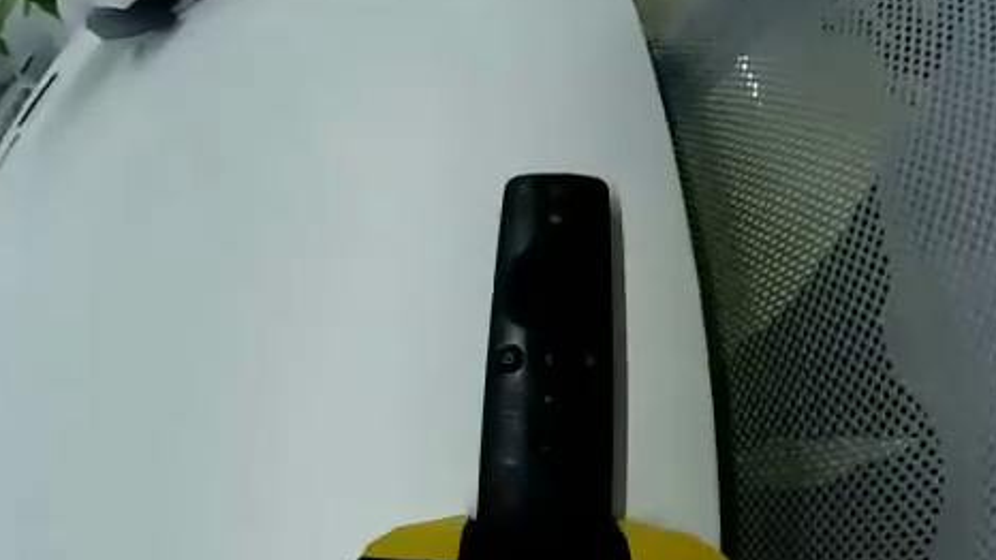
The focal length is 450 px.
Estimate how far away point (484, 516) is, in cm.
10.7
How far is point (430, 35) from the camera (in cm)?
21.6
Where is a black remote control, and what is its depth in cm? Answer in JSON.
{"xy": [539, 537], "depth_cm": 10.2}
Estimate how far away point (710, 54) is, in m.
0.185
